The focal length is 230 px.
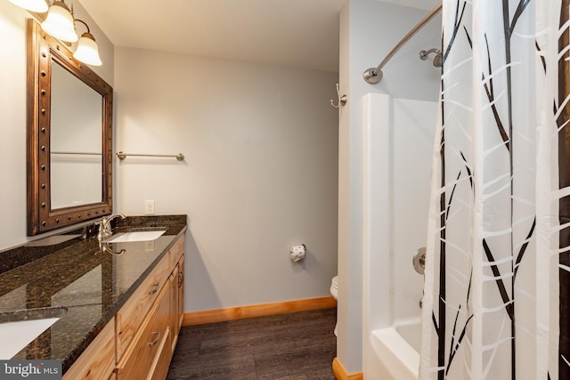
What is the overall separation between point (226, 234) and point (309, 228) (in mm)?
805

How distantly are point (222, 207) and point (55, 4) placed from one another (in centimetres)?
156

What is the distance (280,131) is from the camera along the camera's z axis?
224 cm

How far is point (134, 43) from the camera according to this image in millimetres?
1883

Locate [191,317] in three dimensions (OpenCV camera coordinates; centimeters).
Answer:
(-83, 113, 205)

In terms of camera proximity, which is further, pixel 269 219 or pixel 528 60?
pixel 269 219

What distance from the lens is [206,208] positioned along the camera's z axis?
2096 mm

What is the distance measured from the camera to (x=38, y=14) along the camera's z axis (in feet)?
3.78

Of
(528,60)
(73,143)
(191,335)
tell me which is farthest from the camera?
(191,335)

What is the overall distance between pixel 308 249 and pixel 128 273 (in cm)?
164

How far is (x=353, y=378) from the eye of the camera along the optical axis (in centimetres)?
140

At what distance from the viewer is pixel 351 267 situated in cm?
142

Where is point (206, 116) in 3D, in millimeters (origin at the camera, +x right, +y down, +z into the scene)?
(-712, -667, 2080)

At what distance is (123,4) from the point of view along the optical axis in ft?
4.90

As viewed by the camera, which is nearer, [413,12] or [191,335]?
[413,12]

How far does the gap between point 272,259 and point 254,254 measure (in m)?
0.19

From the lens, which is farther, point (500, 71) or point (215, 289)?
point (215, 289)

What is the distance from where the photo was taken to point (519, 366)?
1.74ft

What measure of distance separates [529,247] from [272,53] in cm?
212

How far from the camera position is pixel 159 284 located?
49.4 inches

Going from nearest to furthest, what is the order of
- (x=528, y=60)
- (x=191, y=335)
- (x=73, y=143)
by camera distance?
1. (x=528, y=60)
2. (x=73, y=143)
3. (x=191, y=335)

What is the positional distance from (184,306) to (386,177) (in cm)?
199

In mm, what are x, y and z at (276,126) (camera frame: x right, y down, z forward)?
(-82, -611, 2225)
